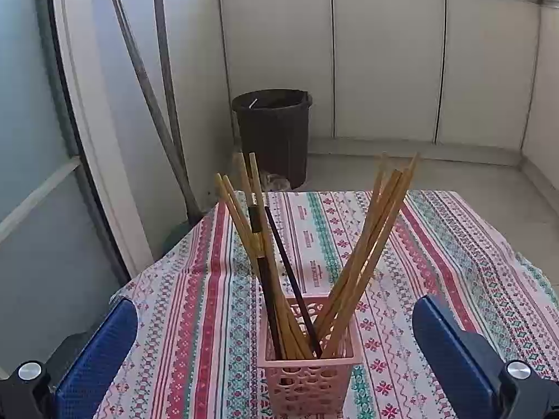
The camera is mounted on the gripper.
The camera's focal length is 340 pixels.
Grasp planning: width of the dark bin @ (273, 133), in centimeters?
Around 22.4 centimeters

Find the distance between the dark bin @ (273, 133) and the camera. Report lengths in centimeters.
Around 100.2 centimeters

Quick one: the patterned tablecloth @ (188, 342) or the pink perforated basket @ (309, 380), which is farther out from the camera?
The patterned tablecloth

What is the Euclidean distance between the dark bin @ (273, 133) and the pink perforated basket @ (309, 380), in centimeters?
Around 84.1 centimeters

